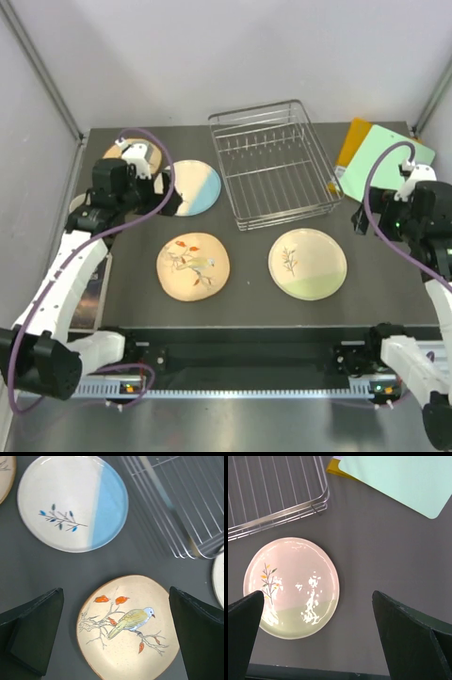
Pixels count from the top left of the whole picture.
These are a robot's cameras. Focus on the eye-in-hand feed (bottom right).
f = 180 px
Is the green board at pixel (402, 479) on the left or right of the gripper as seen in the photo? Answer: right
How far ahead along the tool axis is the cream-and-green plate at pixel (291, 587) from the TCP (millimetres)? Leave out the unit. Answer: 138
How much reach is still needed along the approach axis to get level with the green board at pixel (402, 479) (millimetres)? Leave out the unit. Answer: 279
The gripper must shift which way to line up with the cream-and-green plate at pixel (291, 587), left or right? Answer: left
